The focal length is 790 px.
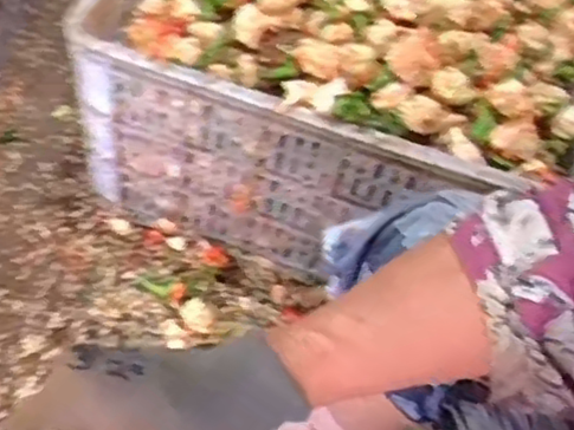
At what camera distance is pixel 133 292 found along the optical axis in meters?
0.94

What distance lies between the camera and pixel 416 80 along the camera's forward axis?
0.75 m

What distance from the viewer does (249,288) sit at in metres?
0.97

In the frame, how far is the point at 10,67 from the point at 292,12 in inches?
20.82

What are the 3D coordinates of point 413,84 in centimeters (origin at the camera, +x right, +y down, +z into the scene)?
(11.3, -12.1, 75.0)

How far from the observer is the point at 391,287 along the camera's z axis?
388 mm

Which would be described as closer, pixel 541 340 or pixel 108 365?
pixel 108 365

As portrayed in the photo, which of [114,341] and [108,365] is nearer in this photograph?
[108,365]

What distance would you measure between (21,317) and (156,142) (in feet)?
0.88

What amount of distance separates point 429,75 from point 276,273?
0.33m

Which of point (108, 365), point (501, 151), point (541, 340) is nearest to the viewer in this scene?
point (108, 365)

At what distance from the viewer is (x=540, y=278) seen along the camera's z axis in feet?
1.23

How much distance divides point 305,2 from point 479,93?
0.21 meters

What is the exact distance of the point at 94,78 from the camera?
0.82 m

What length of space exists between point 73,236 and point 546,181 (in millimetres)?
558

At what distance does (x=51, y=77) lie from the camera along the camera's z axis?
1160mm

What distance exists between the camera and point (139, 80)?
0.80 meters

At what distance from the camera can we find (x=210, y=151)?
852 mm

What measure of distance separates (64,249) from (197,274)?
0.17 m

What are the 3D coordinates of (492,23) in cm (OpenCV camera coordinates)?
(19.9, -19.0, 81.5)

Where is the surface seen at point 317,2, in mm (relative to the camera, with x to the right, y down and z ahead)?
(29, -221, 831)

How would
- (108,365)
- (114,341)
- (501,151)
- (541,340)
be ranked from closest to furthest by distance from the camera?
(108,365) → (541,340) → (501,151) → (114,341)

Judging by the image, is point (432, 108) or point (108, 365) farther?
point (432, 108)
